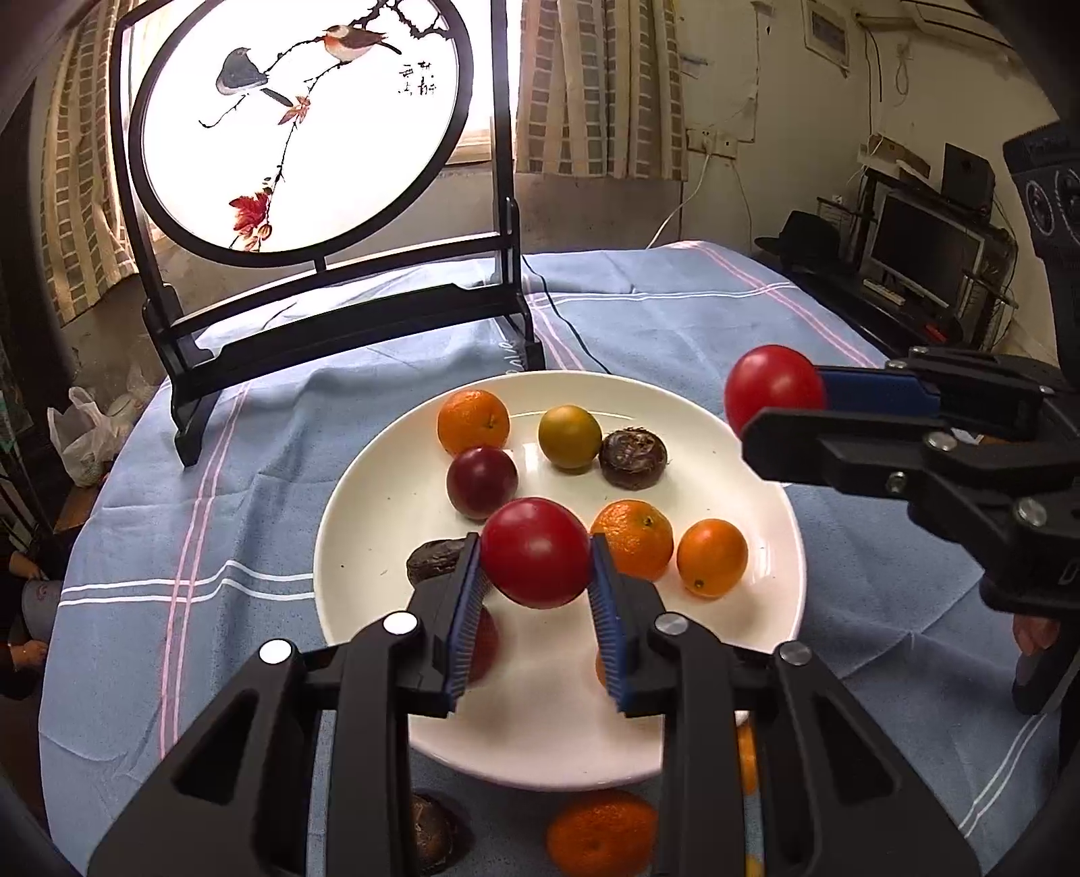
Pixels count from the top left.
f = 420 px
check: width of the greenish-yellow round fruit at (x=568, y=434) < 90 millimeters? Yep.
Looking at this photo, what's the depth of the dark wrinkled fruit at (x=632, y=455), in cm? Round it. 24
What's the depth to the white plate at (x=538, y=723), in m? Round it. 0.15
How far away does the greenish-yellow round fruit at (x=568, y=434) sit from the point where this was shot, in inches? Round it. 10
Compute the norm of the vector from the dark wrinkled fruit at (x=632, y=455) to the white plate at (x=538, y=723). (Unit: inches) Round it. 6
